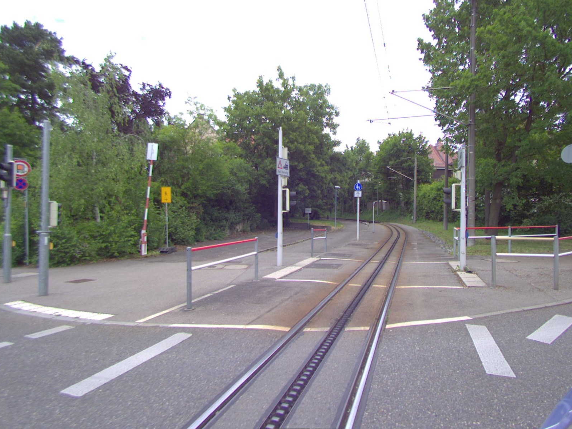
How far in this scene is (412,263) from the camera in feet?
34.6

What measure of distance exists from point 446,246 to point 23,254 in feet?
54.8

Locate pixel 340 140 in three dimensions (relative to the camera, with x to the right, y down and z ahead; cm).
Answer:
(494, -641, 3180)

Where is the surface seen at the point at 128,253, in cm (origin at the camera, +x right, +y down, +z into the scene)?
(-599, 143, 1379)

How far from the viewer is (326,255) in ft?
40.6

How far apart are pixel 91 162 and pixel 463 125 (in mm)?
16859

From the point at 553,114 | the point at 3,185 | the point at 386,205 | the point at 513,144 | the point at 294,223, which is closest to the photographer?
the point at 3,185

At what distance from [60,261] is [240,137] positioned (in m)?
18.8

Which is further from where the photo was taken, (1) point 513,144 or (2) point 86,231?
(1) point 513,144

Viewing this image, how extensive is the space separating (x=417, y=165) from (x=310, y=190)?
2486 cm

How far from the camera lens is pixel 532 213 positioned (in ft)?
75.8

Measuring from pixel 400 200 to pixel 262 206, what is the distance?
3137 cm

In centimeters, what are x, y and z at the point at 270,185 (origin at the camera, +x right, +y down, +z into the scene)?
(-126, -232, 2908)

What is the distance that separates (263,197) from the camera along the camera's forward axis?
30.5 metres

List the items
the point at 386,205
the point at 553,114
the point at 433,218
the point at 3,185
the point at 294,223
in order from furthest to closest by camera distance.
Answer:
the point at 386,205 > the point at 433,218 > the point at 294,223 > the point at 553,114 > the point at 3,185

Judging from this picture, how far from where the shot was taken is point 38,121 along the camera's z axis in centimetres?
2817

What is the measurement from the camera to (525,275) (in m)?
7.79

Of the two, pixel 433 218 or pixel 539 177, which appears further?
pixel 433 218

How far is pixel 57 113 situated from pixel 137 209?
433cm

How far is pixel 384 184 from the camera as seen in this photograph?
5746cm

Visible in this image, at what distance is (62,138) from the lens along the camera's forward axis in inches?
481

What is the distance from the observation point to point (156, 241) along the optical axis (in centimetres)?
1567

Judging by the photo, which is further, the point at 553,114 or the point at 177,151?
the point at 177,151
